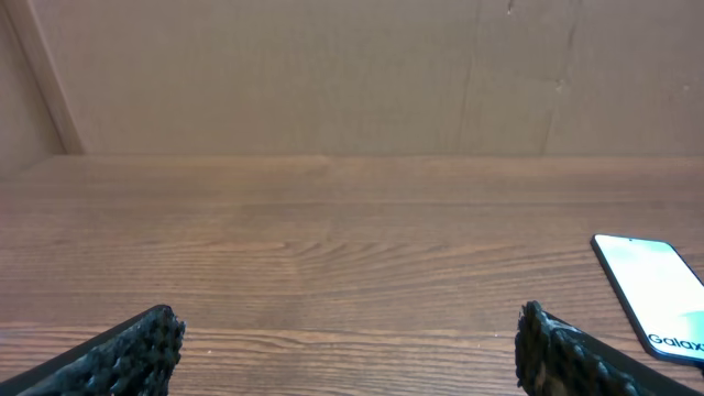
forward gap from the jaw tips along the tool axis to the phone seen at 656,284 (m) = 0.190
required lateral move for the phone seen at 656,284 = right
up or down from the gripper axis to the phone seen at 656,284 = down
